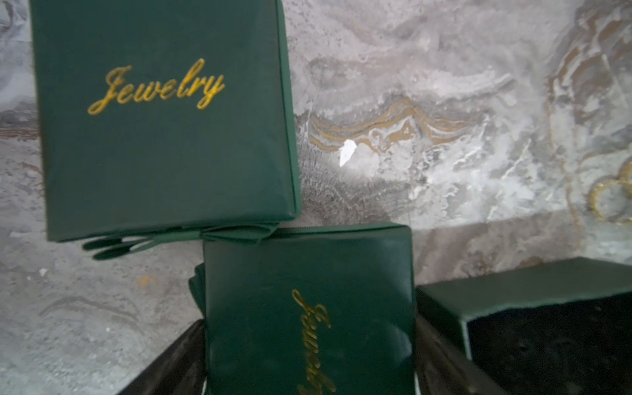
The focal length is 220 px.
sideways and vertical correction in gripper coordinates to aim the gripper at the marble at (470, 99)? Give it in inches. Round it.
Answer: right 3 inches; up 3 inches
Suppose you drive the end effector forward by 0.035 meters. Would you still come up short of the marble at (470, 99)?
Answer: yes
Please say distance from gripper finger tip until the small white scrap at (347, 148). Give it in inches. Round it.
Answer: about 3 inches
